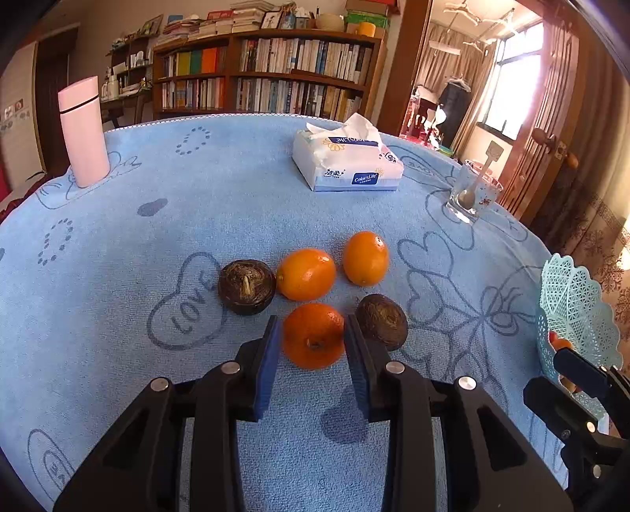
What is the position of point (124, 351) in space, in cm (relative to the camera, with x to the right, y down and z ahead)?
(-12.3, 6.0, 11.5)

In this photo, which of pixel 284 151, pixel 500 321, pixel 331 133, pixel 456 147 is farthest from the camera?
pixel 456 147

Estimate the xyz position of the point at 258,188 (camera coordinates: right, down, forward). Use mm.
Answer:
(-59, -79, 254)

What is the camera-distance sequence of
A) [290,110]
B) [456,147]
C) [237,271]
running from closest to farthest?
[237,271] < [290,110] < [456,147]

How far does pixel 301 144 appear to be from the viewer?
0.278 meters

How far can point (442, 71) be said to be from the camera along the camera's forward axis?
3.066 m

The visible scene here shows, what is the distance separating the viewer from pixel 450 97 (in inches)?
119.82

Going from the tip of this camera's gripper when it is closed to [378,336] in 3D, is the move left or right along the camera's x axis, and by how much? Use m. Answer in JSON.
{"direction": "right", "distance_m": 0.041}

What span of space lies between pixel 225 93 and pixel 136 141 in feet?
3.904

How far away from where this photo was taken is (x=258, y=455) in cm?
9.6

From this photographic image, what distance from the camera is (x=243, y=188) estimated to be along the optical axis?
0.248m

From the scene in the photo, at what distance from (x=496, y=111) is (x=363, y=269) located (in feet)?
14.214

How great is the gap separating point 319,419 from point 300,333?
5.4 cm

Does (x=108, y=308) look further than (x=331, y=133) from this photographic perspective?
No

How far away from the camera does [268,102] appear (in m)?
1.145

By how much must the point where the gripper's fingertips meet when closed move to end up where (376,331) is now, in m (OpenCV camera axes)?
(0.040, 0.009, 0.012)

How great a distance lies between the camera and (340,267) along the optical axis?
0.643 ft

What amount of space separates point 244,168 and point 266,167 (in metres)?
0.028

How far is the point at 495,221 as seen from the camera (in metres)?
0.315

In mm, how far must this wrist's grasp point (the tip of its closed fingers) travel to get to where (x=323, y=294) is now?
36

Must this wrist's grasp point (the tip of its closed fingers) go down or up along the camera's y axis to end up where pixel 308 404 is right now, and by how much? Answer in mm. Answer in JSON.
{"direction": "down", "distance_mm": 49}

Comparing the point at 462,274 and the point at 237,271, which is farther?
the point at 462,274

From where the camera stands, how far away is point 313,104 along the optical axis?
1077mm

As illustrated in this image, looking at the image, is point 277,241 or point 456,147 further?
point 456,147

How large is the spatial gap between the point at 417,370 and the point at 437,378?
0.058 feet

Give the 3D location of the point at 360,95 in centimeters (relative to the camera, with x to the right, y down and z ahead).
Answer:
(22.6, -77.4, 94.0)

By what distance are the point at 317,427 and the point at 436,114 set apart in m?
3.140
